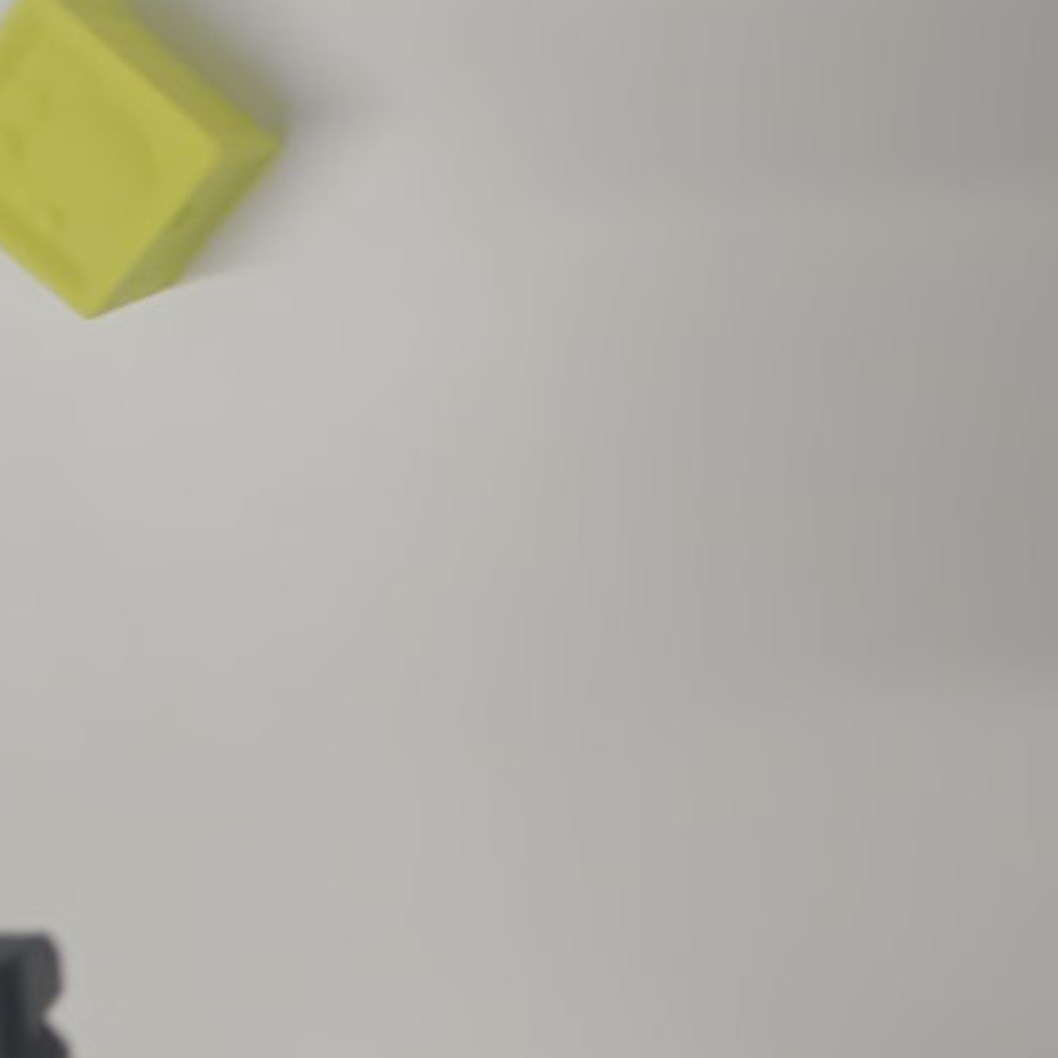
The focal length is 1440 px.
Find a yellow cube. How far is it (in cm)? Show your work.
Location: (92, 146)
Edge pixels: (6, 248), (170, 50)
Apparent size = √((170 - 6)² + (248 - 50)²) = 257 px
Actual size ≈ 6.2 cm
Distance = focal length · actual size / apparent size = 1440 · 6.2 / 257 = 34.7 cm
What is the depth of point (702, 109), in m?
0.372
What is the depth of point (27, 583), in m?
0.423
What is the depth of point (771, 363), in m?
0.392
